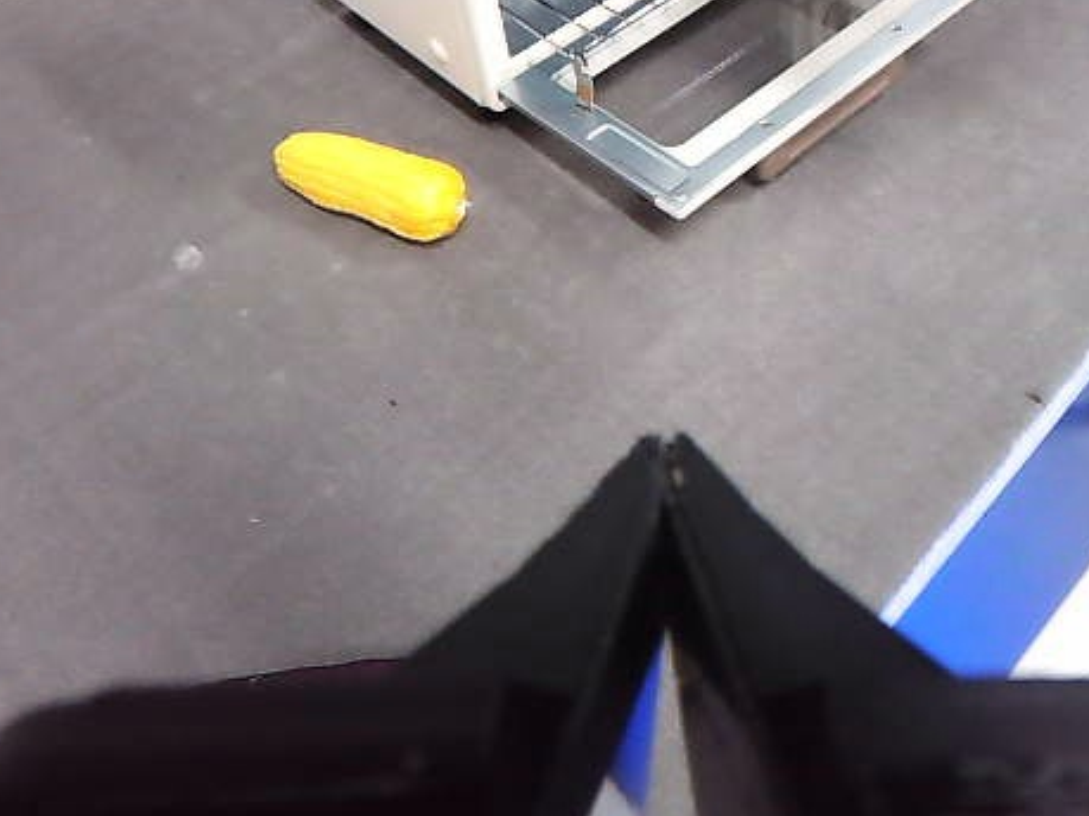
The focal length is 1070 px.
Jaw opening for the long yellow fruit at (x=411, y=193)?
0.043 m
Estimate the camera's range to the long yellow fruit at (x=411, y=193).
0.604 m
